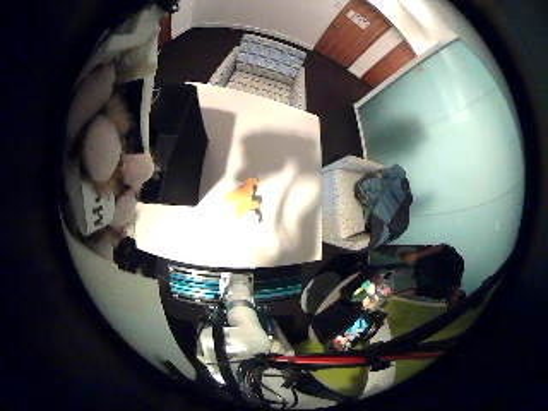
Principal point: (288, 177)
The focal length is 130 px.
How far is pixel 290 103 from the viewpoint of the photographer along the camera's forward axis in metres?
1.132

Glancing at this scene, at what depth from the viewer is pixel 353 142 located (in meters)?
2.155

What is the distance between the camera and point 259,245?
455 millimetres

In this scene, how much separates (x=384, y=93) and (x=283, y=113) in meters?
2.367

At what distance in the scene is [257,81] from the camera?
41.86 inches

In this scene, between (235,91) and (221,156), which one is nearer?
(221,156)

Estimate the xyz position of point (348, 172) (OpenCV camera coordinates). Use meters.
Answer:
(0.574, -0.032, 1.211)

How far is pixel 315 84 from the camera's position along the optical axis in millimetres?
2188

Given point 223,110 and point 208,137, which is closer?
point 208,137

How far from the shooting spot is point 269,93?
3.529 ft

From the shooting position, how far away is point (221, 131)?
499 millimetres

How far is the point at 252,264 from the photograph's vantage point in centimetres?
42.4

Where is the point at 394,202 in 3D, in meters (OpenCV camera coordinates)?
(1.035, 0.274, 1.042)

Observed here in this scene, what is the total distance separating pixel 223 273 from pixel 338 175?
109.6cm

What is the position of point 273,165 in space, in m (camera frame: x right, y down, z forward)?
(-0.076, -0.045, 0.563)

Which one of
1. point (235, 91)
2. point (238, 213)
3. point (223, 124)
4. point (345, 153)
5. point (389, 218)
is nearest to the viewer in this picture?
point (238, 213)

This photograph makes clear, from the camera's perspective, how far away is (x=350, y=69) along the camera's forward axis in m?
3.120

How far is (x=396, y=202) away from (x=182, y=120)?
1.560 metres

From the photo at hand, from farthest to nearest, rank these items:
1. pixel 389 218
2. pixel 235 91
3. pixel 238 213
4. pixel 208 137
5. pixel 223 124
pixel 389 218 → pixel 235 91 → pixel 223 124 → pixel 208 137 → pixel 238 213

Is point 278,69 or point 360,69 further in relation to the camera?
point 360,69

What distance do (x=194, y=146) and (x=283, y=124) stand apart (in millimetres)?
446

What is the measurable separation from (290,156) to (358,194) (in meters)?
0.871

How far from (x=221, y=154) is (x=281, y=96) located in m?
0.949
